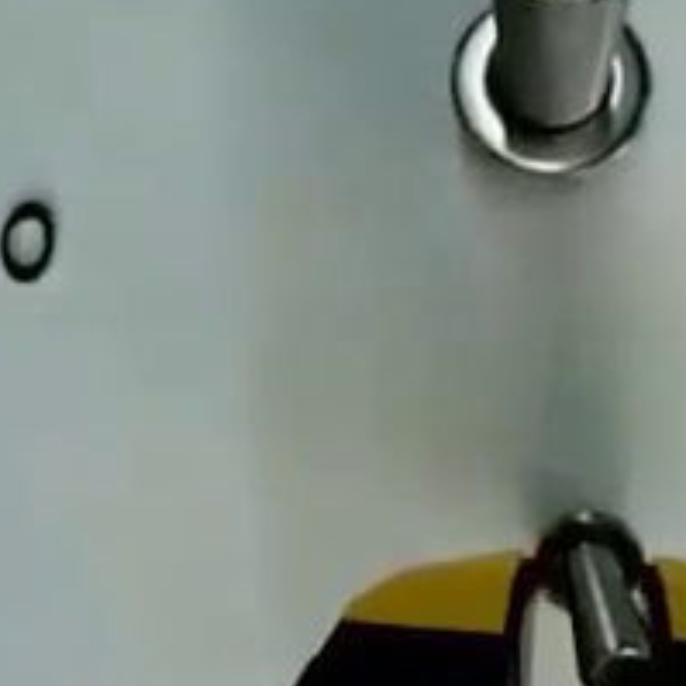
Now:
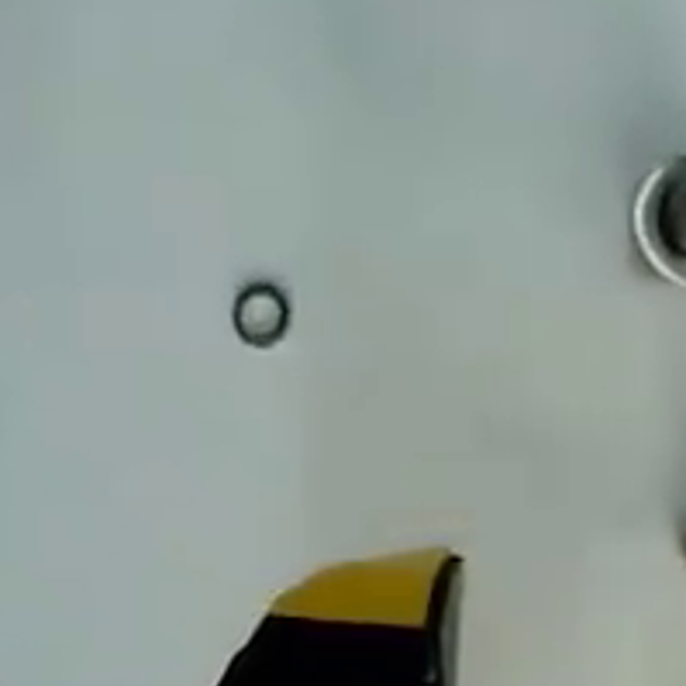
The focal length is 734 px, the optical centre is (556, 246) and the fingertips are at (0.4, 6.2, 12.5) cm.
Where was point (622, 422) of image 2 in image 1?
[470, 362]
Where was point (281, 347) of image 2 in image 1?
[47, 279]
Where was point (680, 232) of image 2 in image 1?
[520, 97]
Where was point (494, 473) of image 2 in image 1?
[319, 430]
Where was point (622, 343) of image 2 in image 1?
[458, 255]
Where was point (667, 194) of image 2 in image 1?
[493, 50]
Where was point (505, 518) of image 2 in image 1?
[335, 484]
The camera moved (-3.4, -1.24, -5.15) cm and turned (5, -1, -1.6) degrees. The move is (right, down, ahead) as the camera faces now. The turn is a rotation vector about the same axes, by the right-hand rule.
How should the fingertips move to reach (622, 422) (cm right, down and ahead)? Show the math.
Match in image 1: (470, 362)
Lens distortion: small
Corrected for the turn = (470, 362) rotated by (-5, 1, 1.6) degrees = (477, 426)
Shift in x = 477 − 622 = -145 px
Pixels from centre = 477 − 556 = -79 px
Depth = (focal length × move right − pixels from centre × move ahead) ÷ shift = (734 × (-3.4) − (-79) × (-5.15)) ÷ (-145) = (-2495.6 − 406.85) ÷ (-145) = -2902.45 ÷ (-145) = 20.0 cm
Right of the camera = (x − centre x) × depth ÷ focal length = (622 − 556) × 20.0 ÷ 734 = 1.8 cm
Down from the camera = (y − centre y) × depth ÷ focal length = (422 − 246) × 20.0 ÷ 734 = 4.8 cm
From the fingertips = (right, down, depth) − fingertips = (1.8, 4.8, 20.0) − (0.4, 6.2, 12.5) = (1.4, -1.4, 7.5) cm
Between the fingers? no
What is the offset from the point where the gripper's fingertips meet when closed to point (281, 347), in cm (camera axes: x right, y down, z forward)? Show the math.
Match in image 1: (47, 279)
Lens distortion: too large to triangulate
Estimated depth ≈ 19.4 cm
Right of the camera ≈ -7.7 cm
Down from the camera ≈ 2.8 cm
From the fingertips = (right, down, depth) − fingertips = (-7.7, 2.8, 19.4) − (0.4, 6.2, 12.5) = (-8.1, -3.4, 6.9) cm
Between the fingers? no
